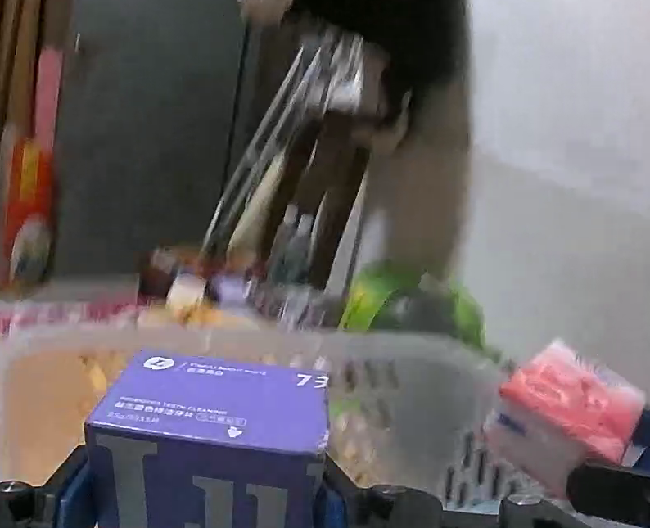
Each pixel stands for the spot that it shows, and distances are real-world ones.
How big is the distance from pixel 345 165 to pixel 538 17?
0.687m

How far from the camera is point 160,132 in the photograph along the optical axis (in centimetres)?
251.2

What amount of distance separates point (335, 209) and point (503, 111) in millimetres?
610

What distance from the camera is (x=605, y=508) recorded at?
190 millimetres

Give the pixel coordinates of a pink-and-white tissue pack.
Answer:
[565, 403]

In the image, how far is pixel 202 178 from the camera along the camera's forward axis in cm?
266.2

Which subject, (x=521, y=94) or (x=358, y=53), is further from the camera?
(x=358, y=53)

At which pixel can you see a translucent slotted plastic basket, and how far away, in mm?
[396, 386], 352 mm

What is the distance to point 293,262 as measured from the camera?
1.611 meters

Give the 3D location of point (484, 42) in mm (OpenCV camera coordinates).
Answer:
(345, -457, 1187)

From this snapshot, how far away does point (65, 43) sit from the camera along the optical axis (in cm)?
222.1

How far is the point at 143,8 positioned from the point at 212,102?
0.515 metres

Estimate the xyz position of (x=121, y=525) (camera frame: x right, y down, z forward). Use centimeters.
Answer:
(-4.3, 5.8, 12.0)

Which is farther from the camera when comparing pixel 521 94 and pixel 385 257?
pixel 385 257

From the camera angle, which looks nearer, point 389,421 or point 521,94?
point 389,421

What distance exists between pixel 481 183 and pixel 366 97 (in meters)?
0.334

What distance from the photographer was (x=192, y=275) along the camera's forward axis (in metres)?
1.593

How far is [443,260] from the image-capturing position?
4.265 feet

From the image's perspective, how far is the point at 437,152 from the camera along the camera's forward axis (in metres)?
1.330
